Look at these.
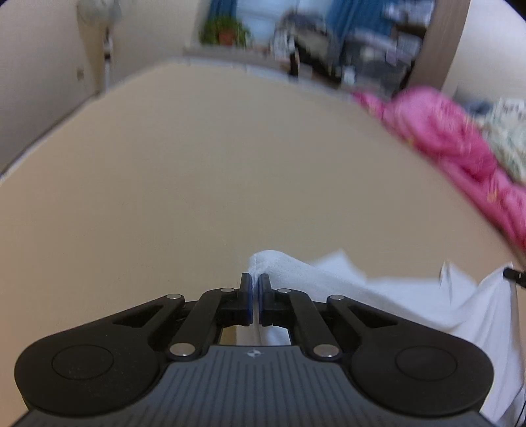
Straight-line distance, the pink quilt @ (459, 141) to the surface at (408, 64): 1330 millimetres.
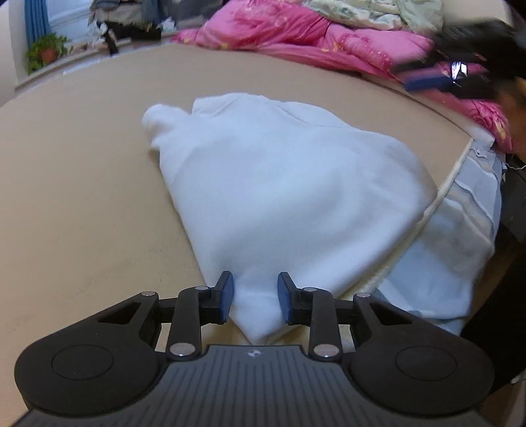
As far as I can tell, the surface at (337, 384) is 47 millimetres from the camera.
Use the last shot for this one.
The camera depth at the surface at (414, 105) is 612 millimetres.
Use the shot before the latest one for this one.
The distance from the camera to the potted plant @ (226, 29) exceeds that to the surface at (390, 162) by 952 millimetres.
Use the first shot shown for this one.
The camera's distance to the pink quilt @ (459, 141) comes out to 803 millimetres.
